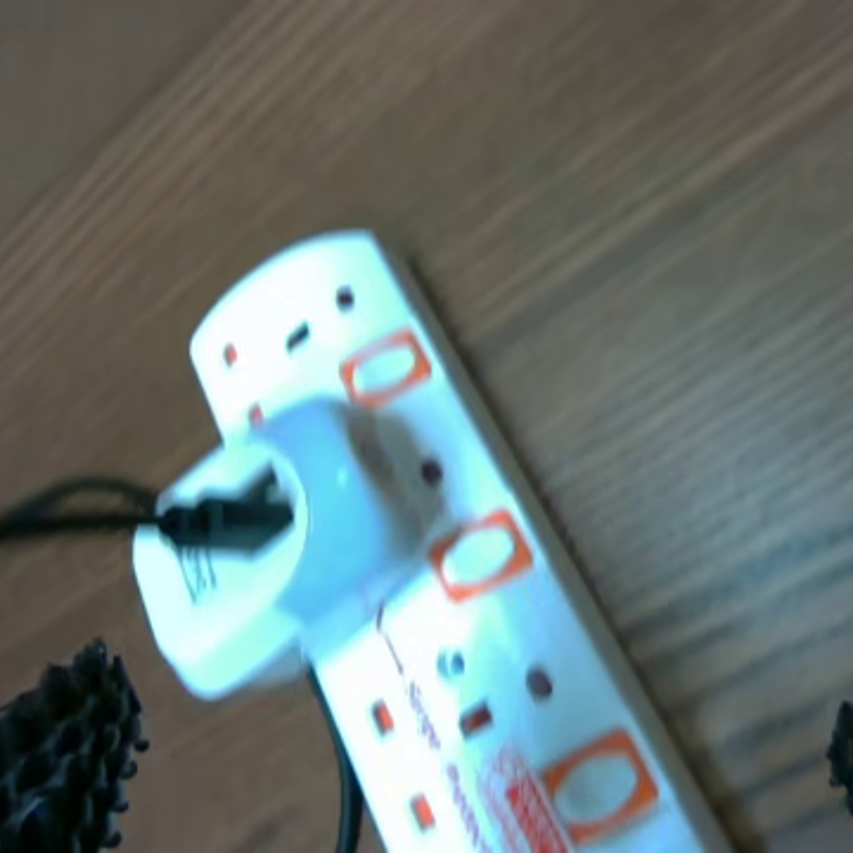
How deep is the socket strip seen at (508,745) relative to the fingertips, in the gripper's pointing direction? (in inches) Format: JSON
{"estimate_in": 1.9}
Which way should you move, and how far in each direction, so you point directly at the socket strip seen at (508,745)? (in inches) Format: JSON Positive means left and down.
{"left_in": 0.0, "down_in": 2.4}
